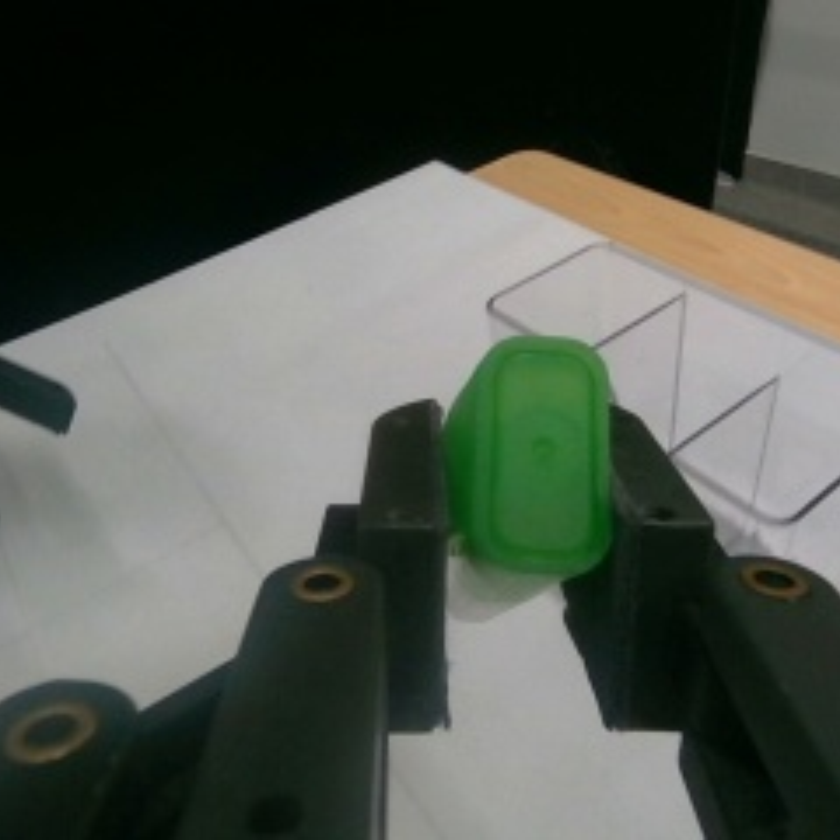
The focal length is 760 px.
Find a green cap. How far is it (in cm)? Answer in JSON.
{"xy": [530, 414], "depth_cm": 8.7}
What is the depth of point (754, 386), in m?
0.270
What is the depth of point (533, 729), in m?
0.258
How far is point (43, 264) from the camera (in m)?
0.846
